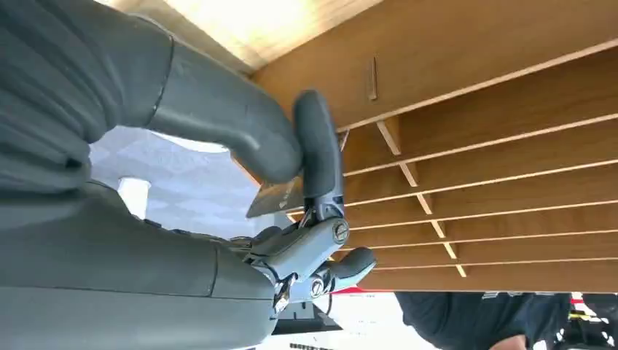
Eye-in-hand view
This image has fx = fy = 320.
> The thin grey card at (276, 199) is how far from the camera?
16.2 centimeters
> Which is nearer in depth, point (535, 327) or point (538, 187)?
point (538, 187)
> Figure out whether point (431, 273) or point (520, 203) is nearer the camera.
point (520, 203)
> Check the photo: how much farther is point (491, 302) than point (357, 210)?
53.1 centimeters
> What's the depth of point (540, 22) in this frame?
11.3 centimeters
